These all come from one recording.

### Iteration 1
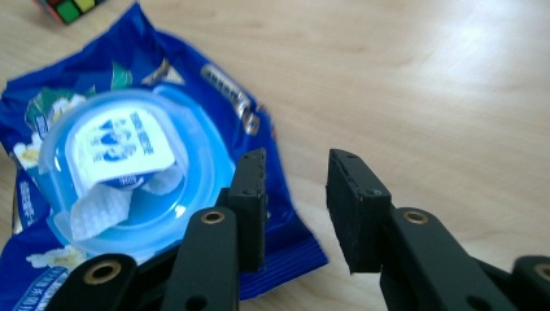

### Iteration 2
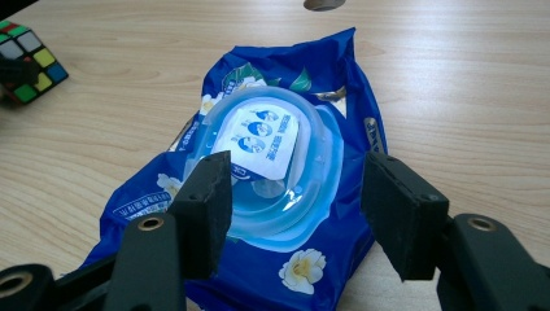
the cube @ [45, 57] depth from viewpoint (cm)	30
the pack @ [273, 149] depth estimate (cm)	15
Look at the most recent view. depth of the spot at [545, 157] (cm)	16
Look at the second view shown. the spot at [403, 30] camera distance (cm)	27
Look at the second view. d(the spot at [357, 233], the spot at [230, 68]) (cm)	16
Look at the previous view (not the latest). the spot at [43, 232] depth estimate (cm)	14
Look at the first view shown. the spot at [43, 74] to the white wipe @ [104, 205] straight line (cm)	12
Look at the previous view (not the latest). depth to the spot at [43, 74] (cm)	19
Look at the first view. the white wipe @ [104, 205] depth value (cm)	13
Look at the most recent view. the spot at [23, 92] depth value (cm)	29
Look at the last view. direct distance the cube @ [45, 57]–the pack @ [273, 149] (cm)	30
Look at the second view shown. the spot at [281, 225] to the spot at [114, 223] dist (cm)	8
